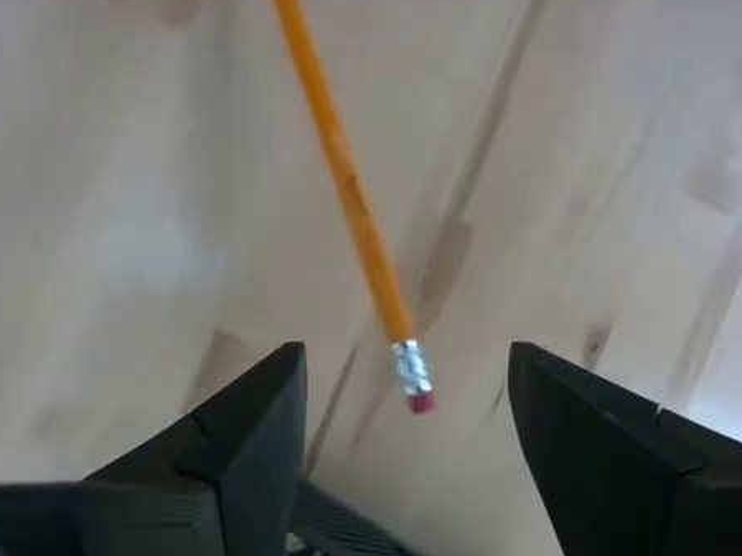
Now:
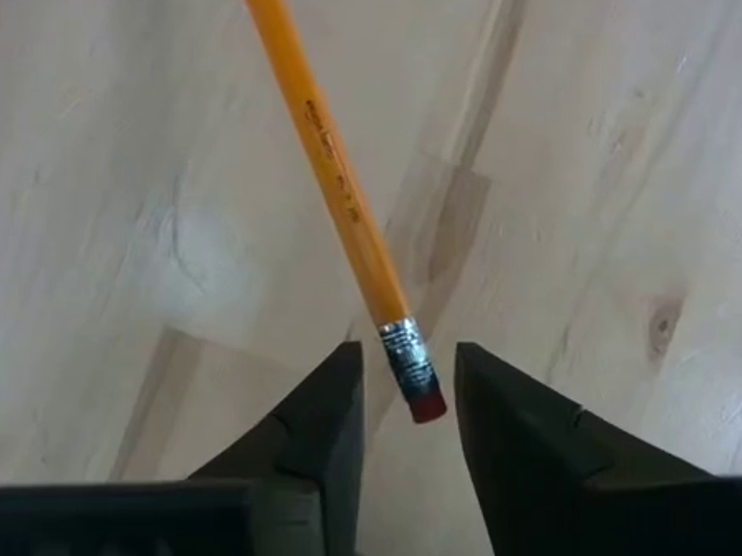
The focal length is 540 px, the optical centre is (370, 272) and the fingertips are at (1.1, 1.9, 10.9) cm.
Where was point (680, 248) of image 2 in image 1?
[612, 288]
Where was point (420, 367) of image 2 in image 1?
[419, 376]
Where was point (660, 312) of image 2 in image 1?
[592, 337]
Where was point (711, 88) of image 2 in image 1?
[644, 165]
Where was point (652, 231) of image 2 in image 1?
[592, 274]
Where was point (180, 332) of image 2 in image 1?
[228, 337]
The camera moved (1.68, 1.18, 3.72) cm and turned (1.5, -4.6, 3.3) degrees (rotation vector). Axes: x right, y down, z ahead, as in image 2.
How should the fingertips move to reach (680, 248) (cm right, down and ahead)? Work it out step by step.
Same point in image 1: (612, 288)
Lens distortion: small
With the camera's turn undone = (612, 288) rotated by (-1.5, 4.6, -3.3) degrees = (667, 287)
Shift in y = 287 - 248 = 39 px
Pixels from centre = 287 - 272 = 15 px
Depth = (focal length * move down - pixels from centre * move ahead) / shift = (540 * 1.18 - 15 * 3.72) / 39 = (637.2 - 55.8) / 39 = 581.4 / 39 = 14.9 cm
Right of the camera = (x - centre x) * depth / focal length = (680 - 370) * 14.9 / 540 = 8.6 cm
Down from the camera = (y - centre y) * depth / focal length = (248 - 272) * 14.9 / 540 = -0.7 cm
From the fingertips = (right, down, depth) - fingertips = (8.6, -0.7, 14.9) - (1.1, 1.9, 10.9) = (7.5, -2.6, 4.0) cm
Between the fingers? no
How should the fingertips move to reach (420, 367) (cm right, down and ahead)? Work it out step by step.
Same point in image 1: (419, 376)
Lens distortion: small
With the camera's turn undone = (419, 376) rotated by (-1.5, 4.6, -3.3) degrees = (470, 388)
Shift in x = 470 - 420 = 50 px
Pixels from centre = 470 - 370 = 100 px
Depth = (focal length * move right - pixels from centre * move ahead) / shift = (540 * 1.68 - 100 * 3.72) / 50 = (907.2 - 372) / 50 = 535.2 / 50 = 10.7 cm
Right of the camera = (x - centre x) * depth / focal length = (420 - 370) * 10.7 / 540 = 1.0 cm
Down from the camera = (y - centre y) * depth / focal length = (367 - 272) * 10.7 / 540 = 1.9 cm
From the fingertips = (right, down, depth) - fingertips = (1.0, 1.9, 10.7) - (1.1, 1.9, 10.9) = (-0.1, 0.0, -0.2) cm
Between the fingers? yes
